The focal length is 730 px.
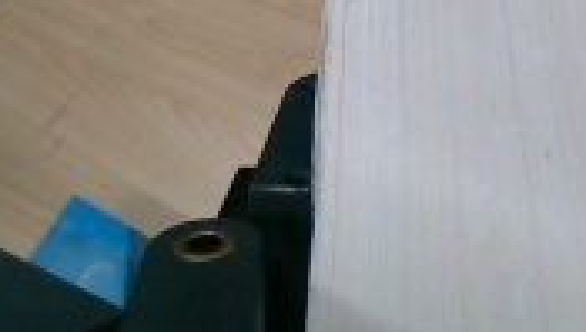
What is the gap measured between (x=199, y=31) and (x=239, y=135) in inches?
4.07

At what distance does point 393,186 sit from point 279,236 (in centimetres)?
1.4

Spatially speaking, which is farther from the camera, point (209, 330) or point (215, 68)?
point (215, 68)

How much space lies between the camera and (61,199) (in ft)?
1.747

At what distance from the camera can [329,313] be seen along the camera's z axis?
72 mm

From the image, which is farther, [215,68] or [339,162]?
[215,68]

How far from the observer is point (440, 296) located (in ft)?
0.232

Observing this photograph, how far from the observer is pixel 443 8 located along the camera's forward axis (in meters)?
0.087

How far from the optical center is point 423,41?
85 millimetres

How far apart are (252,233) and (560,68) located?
0.131 ft

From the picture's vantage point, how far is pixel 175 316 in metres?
0.065

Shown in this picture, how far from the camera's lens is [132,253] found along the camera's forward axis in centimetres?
45.0

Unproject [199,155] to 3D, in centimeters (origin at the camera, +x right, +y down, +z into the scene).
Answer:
(-6.1, -0.8, 50.9)

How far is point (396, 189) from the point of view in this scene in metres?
0.077

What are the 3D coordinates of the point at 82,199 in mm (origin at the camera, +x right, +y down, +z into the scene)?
(-128, 19, 479)

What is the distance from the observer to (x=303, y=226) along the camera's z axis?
8.1 cm

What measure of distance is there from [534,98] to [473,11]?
1.4 centimetres

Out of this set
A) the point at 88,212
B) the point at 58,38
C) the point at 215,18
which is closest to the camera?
the point at 88,212

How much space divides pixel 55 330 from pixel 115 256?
0.203 feet

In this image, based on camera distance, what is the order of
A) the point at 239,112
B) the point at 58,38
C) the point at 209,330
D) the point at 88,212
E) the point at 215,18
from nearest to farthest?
the point at 209,330 < the point at 88,212 < the point at 239,112 < the point at 215,18 < the point at 58,38

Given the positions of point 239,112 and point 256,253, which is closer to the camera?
point 256,253

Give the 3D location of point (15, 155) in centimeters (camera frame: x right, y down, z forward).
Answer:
(-19.8, -1.0, 56.4)

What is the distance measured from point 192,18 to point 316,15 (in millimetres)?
101
